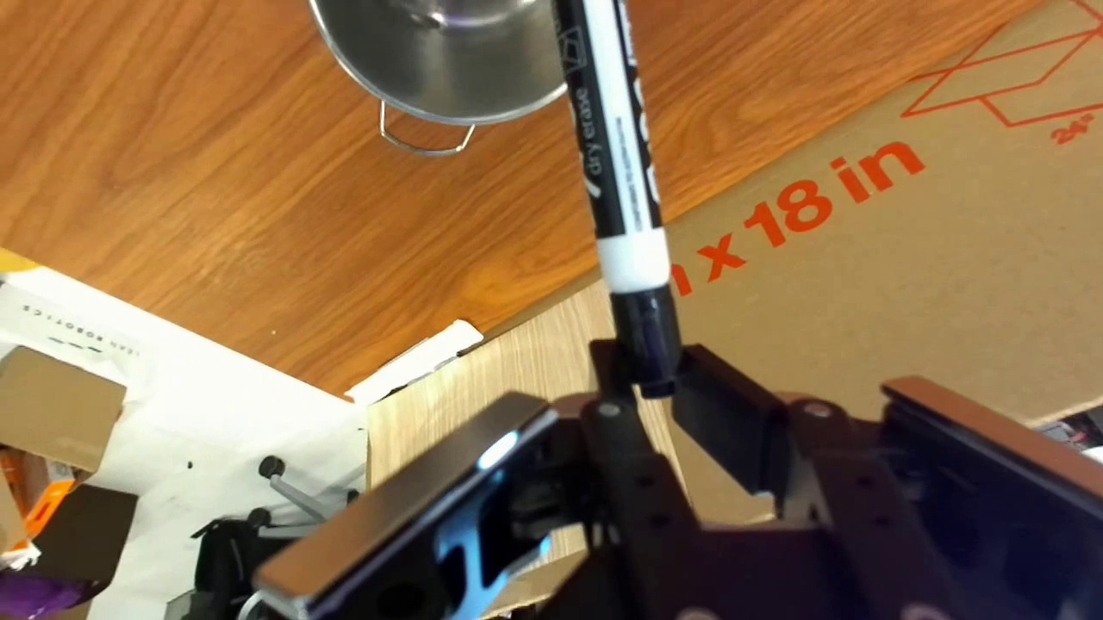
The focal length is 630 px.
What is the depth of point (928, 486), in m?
0.108
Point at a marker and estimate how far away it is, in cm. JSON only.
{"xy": [610, 145], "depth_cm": 14.7}
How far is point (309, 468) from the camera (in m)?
2.008
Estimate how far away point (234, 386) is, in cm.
163.6
